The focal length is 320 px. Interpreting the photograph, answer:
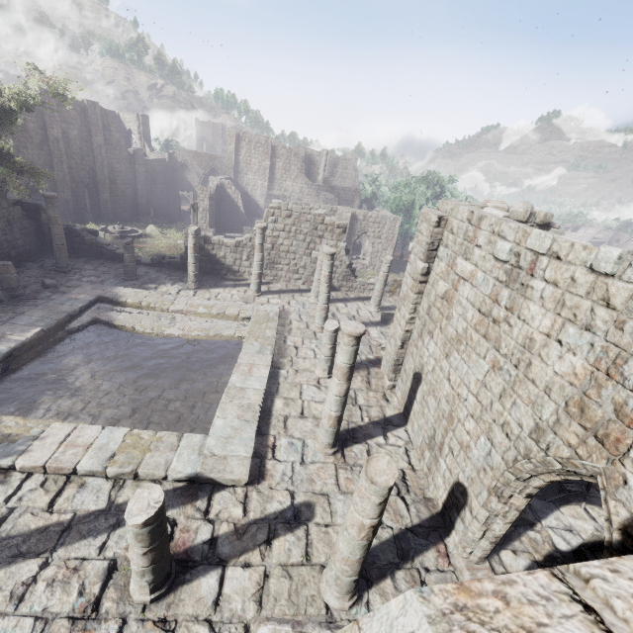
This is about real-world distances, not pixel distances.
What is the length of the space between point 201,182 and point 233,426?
45.8 m

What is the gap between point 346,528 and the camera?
519 cm

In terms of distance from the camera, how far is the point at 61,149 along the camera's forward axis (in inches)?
1286

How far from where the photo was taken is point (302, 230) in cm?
1925

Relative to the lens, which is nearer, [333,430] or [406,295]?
[333,430]

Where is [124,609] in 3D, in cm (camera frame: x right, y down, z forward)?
(-326, 497, 536)

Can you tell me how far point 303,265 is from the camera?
20.2 metres

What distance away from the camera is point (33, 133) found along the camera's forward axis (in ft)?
100

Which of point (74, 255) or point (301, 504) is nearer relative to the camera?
point (301, 504)

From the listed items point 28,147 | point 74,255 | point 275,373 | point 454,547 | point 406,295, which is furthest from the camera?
point 28,147

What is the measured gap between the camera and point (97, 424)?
29.2ft

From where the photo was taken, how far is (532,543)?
760 cm

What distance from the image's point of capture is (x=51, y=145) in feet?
104

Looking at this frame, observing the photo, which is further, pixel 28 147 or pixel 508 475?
pixel 28 147

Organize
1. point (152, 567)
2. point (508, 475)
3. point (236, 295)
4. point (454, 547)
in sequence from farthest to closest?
1. point (236, 295)
2. point (454, 547)
3. point (508, 475)
4. point (152, 567)

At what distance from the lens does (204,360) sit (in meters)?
12.3

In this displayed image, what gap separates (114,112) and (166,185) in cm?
1248

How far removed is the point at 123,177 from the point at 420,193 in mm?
36908

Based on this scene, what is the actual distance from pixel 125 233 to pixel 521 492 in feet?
120

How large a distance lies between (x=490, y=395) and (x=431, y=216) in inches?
215

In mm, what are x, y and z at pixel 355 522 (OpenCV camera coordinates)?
(614, 3240, 4973)

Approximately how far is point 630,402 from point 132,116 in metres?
57.8

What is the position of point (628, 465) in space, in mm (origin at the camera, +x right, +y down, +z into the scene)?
(3921, 1870, 3977)
